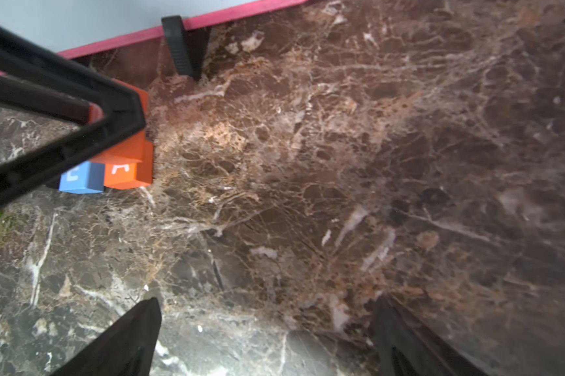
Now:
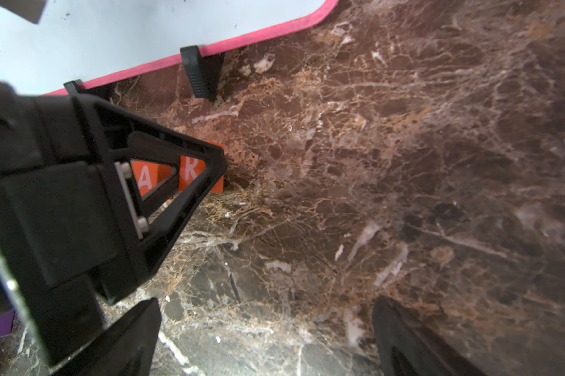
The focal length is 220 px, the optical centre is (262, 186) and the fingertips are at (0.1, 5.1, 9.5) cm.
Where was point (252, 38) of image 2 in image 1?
[240, 12]
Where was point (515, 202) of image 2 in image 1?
[499, 187]
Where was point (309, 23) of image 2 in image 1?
out of view
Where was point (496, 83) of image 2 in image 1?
[485, 69]
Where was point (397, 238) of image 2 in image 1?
[384, 223]
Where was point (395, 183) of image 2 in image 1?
[384, 168]
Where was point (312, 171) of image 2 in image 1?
[300, 155]
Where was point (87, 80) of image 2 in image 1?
[57, 51]
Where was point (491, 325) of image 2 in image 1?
[473, 307]
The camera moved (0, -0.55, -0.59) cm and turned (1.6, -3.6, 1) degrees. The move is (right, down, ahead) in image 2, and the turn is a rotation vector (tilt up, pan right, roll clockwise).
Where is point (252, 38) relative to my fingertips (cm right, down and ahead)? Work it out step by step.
Same point in image 1: (240, 12)
Lens distortion: small
Without the rotation = (240, 12) rotated by (-1.6, 3.6, -1) degrees = (251, 23)
Disparity in y = 23 - 38 = -15 px
Pixels from centre = 23 - 186 = -163 px
Depth = (focal length × move down - pixels from centre × move ahead) / disparity = (220 × (-0.55) - (-163) × (-0.59)) / (-15) = (-121 - 96.17) / (-15) = -217.17 / (-15) = 14.5 cm
Right of the camera ≈ -0.6 cm
Down from the camera ≈ -9.1 cm
From the fingertips = (right, down, depth) - fingertips = (-0.6, -9.1, 14.5) - (0.1, 5.1, 9.5) = (-0.7, -14.2, 5.0) cm
Would closing now pinch that exact spot? no
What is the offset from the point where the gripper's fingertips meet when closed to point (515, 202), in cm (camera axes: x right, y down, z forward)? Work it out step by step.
Same point in image 1: (499, 187)
Lens distortion: small
Without the rotation = (499, 187) rotated by (-1.6, 3.6, -1) degrees = (531, 189)
Disparity in x = 531 - 515 = 16 px
Pixels from centre = 531 - 262 = 269 px
Depth = (focal length × move right - pixels from centre × move ahead) / disparity = (220 × 0 - 269 × (-0.59)) / 16 = (0 - (-158.71)) / 16 = 158.71 / 16 = 9.9 cm
Right of the camera = (x - centre x) × depth / focal length = (515 - 262) × 9.9 / 220 = 11.4 cm
Down from the camera = (y - centre y) × depth / focal length = (202 - 186) × 9.9 / 220 = 0.7 cm
From the fingertips = (right, down, depth) - fingertips = (11.4, 0.7, 9.9) - (0.1, 5.1, 9.5) = (11.3, -4.4, 0.4) cm
Would closing now pinch that exact spot? no
